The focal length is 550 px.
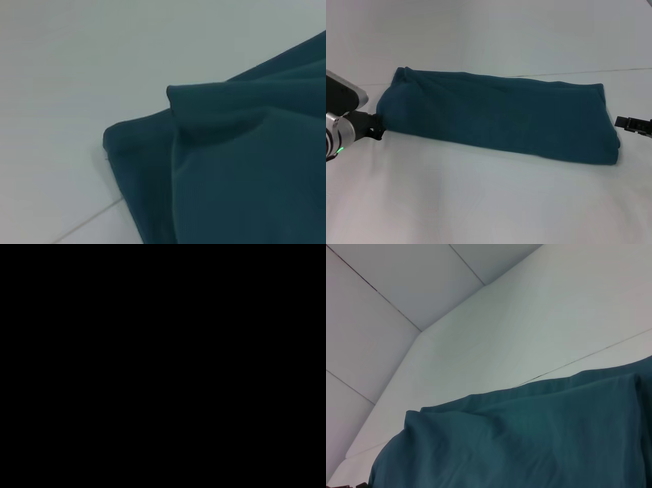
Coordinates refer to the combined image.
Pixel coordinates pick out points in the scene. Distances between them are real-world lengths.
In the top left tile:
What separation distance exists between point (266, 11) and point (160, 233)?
203mm

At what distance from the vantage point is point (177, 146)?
0.999 feet

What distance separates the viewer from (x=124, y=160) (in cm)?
32.3

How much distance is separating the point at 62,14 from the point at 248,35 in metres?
0.198

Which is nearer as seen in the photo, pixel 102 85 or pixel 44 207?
pixel 44 207

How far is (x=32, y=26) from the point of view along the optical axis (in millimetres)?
508

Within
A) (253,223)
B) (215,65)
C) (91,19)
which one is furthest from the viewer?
(91,19)

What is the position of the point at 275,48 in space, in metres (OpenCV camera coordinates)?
(0.074, -0.049, 0.366)

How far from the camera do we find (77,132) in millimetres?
364

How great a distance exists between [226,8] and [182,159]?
16.8 centimetres

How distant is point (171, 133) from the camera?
32.8cm

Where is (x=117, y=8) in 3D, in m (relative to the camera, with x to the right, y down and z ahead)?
(-0.041, -0.101, 0.482)

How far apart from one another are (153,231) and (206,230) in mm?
29

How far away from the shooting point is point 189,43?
1.322ft

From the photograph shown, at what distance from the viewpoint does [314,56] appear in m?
0.347

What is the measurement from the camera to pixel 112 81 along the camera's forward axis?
39.7cm

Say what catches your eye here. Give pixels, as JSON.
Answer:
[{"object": "shirt", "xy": [310, 199]}]
